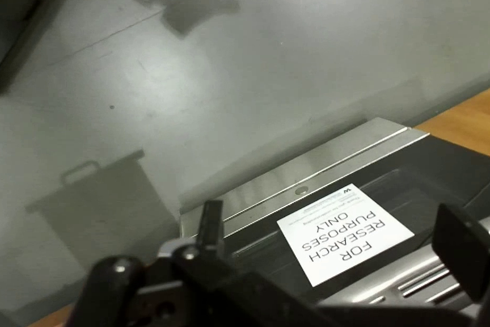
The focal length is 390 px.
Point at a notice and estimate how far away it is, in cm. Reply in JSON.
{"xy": [343, 229], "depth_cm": 84.5}
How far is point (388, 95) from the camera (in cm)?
137.1
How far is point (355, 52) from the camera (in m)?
1.29
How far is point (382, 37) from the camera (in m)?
1.30
